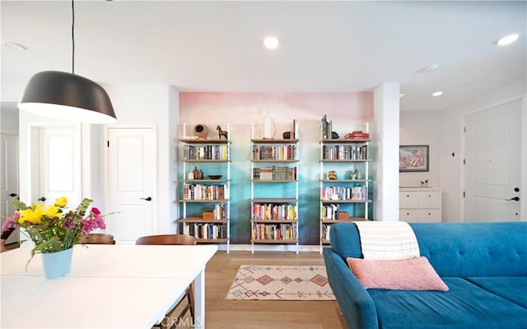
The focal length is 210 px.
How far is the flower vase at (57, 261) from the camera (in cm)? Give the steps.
Edge pixels: (42, 263), (72, 257)
Physical span ≈ 16.5 cm
Span in the image = sqrt((72 - 42)^2 + (263 - 257)^2) = 31 px
Distance from the camera = focal length * physical span / span in the image = 210 * 16.5 / 31 = 111.8 cm
